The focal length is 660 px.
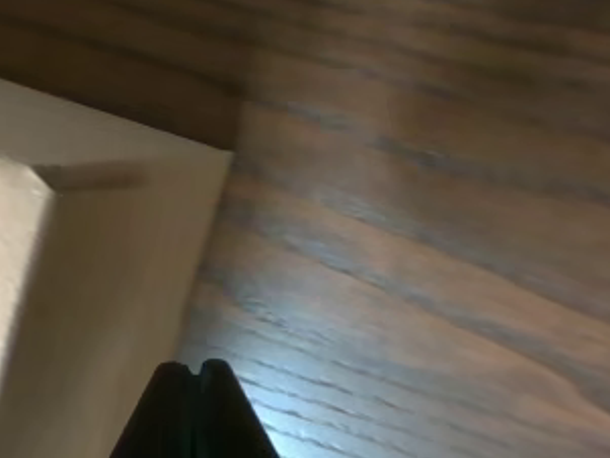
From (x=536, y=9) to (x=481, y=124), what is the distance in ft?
0.094

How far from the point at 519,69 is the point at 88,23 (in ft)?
0.359

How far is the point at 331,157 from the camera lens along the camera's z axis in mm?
167

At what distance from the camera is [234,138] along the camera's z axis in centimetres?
16.9

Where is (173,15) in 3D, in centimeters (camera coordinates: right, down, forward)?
(-3.4, -5.6, 16.6)

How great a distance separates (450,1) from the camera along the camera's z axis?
159mm

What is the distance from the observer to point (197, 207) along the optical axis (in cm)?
14.8

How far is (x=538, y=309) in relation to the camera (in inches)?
6.56

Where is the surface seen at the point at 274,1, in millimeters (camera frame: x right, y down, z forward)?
(-8, -57, 163)

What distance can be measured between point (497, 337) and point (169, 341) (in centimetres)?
7.9

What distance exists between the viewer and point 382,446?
0.576ft

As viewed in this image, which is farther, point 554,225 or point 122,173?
point 554,225

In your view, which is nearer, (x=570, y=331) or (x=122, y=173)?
(x=122, y=173)

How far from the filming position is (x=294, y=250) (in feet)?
0.562

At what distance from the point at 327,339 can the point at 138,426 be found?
0.336 ft

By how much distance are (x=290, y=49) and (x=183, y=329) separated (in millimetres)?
79

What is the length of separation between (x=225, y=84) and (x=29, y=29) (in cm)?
5.9

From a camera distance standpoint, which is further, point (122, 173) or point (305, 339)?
point (305, 339)

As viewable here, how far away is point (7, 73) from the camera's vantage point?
0.173m

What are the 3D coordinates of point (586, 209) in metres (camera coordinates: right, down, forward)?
(0.063, -0.005, 0.163)

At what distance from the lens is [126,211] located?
0.097 meters
